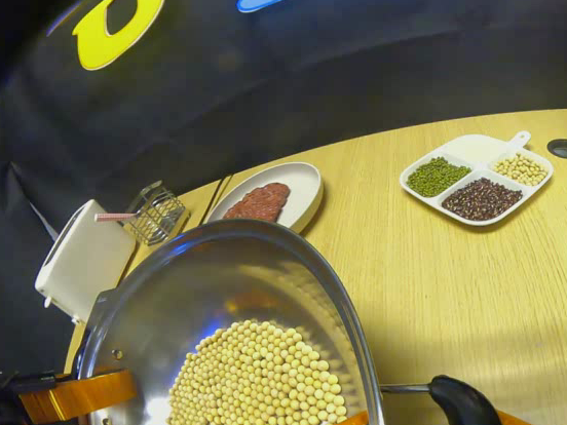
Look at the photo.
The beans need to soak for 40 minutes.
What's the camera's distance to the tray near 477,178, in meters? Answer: 0.343
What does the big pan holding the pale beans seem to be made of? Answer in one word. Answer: Metal
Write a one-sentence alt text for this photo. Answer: A shiny pan of pale round beans sits in front of a table with a divided dish of beans and a plate of something reddish-brown.
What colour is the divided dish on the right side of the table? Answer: White
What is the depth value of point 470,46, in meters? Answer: 0.433
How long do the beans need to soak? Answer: 40 minutes
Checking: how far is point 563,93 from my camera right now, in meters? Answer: 0.403
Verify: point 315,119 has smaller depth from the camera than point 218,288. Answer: no
